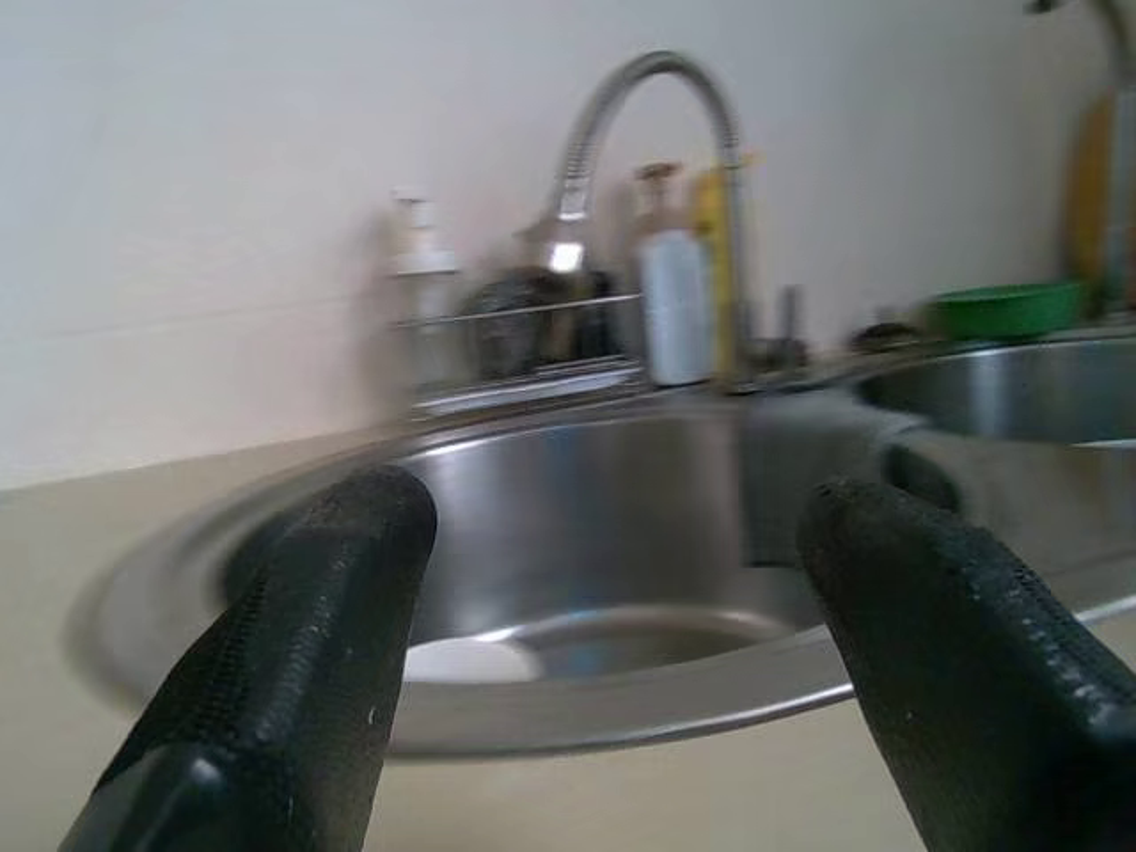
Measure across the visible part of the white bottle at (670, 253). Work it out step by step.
True size ~ 19.5 cm
Opposite edges: (660, 163), (685, 382)
Apparent size = sqrt((685 - 660)**2 + (382 - 163)**2) = 220 px
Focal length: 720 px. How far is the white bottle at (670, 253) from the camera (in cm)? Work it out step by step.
Distance = focal length * true size / apparent size = 720 * 19.5 / 220 = 63.8 cm
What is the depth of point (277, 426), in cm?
63.1
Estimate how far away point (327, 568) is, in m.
0.071
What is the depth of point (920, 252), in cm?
82.4
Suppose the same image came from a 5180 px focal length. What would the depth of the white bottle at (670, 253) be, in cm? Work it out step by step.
Distance = focal length * true size / apparent size = 5180 * 19.5 / 220 = 459.1 cm
